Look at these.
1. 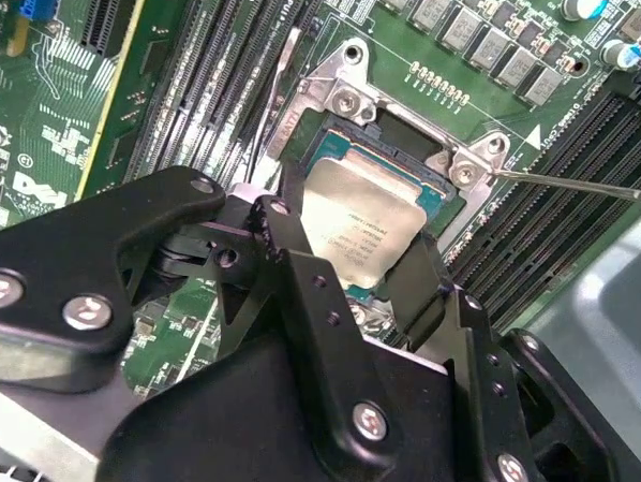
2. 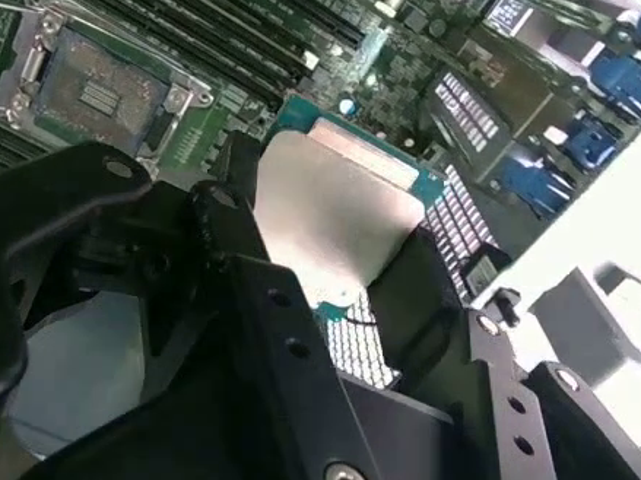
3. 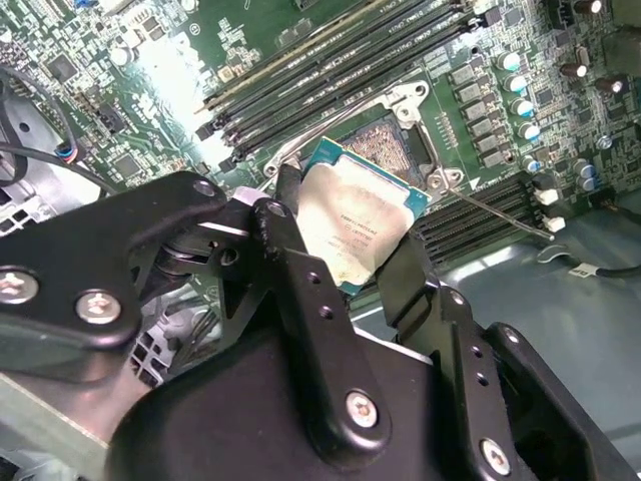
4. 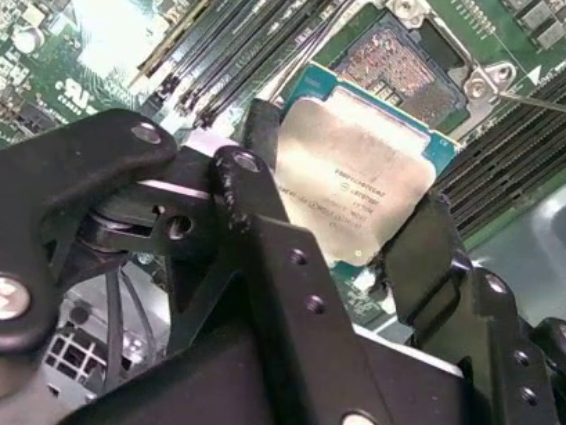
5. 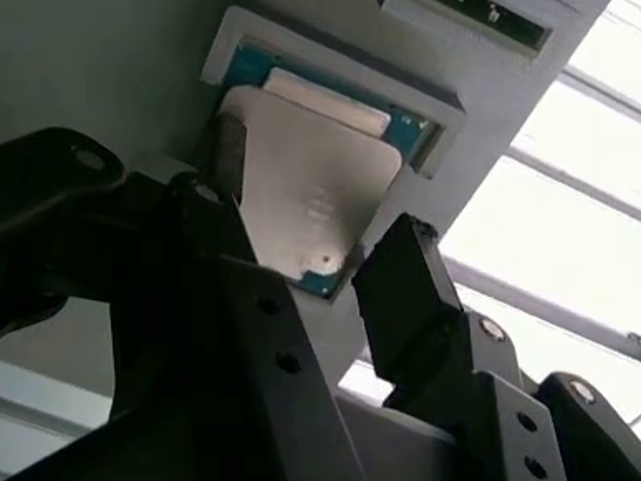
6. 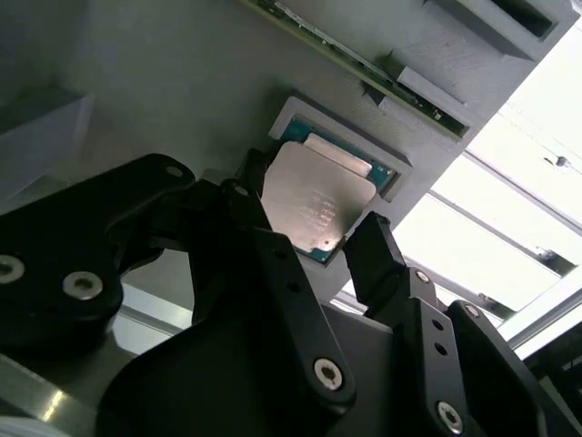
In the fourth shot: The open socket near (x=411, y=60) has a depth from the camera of 22.1 centimeters.
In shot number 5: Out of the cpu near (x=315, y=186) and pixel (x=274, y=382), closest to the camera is pixel (x=274, y=382).
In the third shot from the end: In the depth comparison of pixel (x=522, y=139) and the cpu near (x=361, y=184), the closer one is the cpu near (x=361, y=184).
